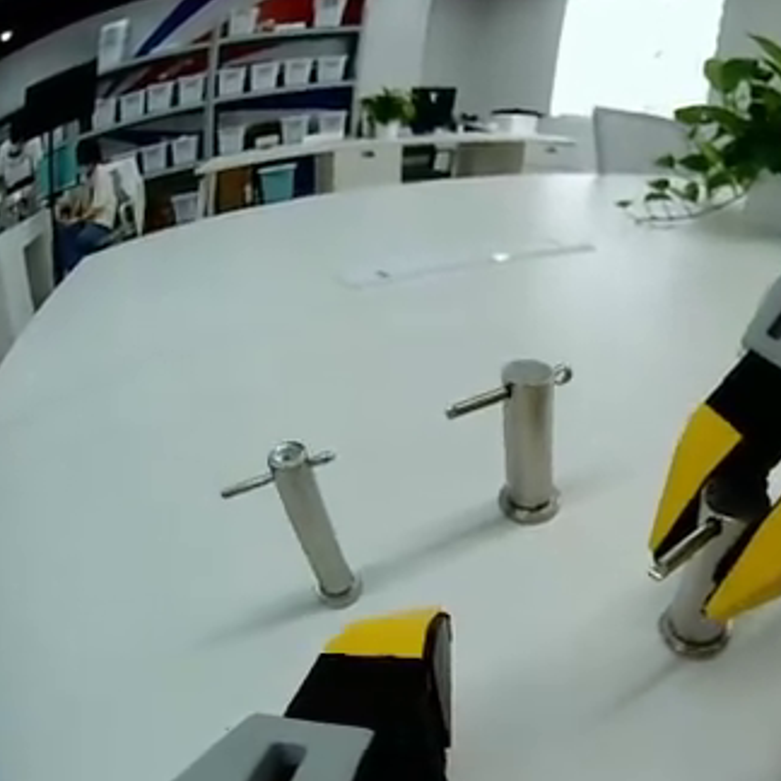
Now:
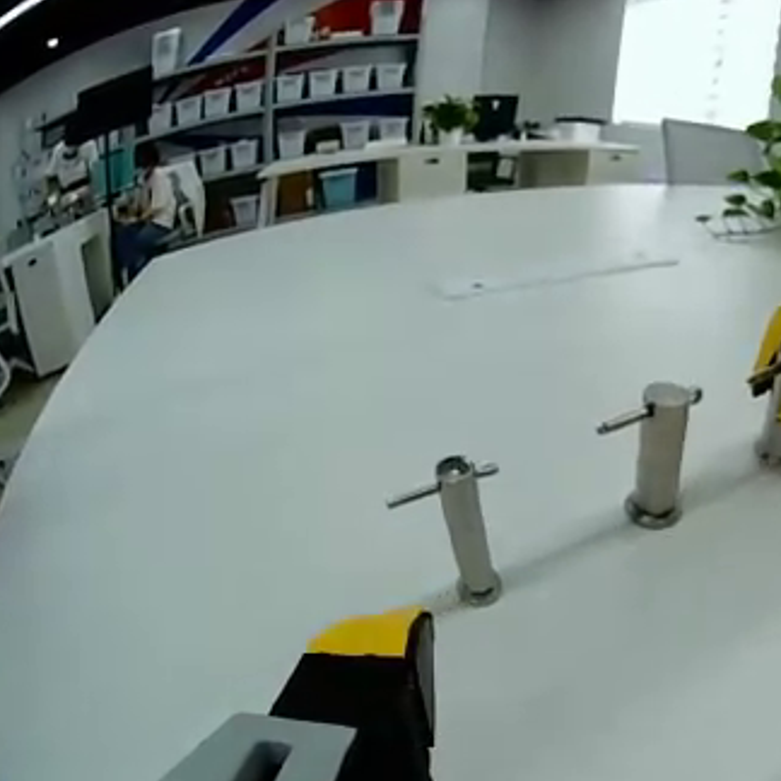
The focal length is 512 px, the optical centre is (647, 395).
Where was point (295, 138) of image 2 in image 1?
[235, 133]
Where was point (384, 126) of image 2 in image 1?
[323, 120]
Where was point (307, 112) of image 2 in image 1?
[247, 106]
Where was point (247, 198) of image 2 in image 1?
[186, 196]
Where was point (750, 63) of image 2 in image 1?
[689, 55]
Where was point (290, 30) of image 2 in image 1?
[234, 21]
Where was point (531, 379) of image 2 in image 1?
[421, 367]
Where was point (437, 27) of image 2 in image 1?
[379, 19]
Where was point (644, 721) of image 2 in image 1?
[503, 739]
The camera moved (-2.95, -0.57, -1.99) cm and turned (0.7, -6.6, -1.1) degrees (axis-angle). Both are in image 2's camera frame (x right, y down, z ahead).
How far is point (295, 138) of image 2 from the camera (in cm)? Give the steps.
In image 1: (235, 133)
Lens distortion: too large to triangulate
Estimated depth ≈ 345.3 cm
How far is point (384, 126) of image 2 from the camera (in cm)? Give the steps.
In image 1: (323, 120)
Lens distortion: too large to triangulate
Estimated depth ≈ 391.3 cm
